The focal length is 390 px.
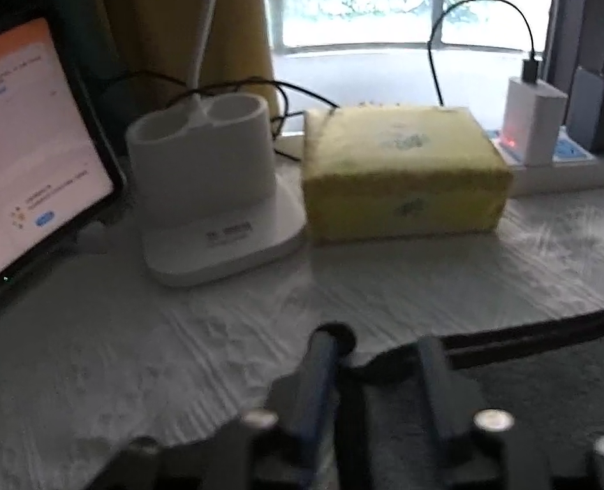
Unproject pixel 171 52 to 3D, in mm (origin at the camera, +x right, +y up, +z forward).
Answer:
(-110, 152, 275)

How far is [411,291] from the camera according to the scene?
198mm

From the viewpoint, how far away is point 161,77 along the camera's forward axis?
0.285 metres

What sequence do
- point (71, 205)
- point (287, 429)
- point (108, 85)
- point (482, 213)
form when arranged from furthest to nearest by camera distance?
point (108, 85) → point (71, 205) → point (482, 213) → point (287, 429)

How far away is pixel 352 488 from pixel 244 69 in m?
0.290

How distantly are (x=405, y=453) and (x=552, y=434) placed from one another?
0.199 ft

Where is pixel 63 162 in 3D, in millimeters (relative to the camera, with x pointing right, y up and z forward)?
(-174, 58, 239)

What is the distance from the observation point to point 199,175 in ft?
0.741

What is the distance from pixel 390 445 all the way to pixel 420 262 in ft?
0.363

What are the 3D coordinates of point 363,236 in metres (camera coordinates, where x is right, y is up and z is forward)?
(0.036, 0.005, 0.226)

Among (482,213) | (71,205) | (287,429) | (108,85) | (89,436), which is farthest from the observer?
(108,85)

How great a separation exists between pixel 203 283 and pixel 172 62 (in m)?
0.187

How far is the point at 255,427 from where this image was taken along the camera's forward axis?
8.0 centimetres

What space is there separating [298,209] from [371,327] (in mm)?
93

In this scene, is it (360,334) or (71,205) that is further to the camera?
(71,205)

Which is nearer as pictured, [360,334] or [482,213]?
[360,334]

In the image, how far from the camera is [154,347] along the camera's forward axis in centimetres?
18.3

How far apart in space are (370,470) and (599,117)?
306 millimetres

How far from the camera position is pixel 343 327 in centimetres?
18.0

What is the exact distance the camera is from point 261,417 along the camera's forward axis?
0.083m

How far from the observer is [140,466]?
0.071 meters

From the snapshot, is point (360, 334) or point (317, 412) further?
point (360, 334)

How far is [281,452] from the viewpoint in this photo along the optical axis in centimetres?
7.8
